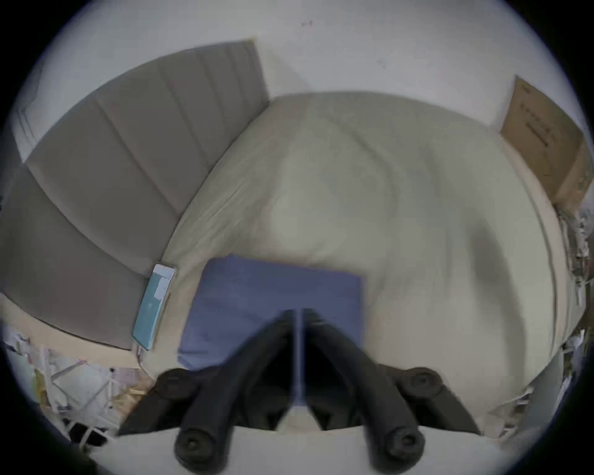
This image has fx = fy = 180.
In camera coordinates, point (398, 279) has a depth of 218 mm.
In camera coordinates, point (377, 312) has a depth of 202 mm.
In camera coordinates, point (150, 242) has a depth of 290 mm.
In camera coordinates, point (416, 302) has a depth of 196 mm.
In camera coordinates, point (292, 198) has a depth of 321 mm.
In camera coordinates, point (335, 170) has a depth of 343 mm.
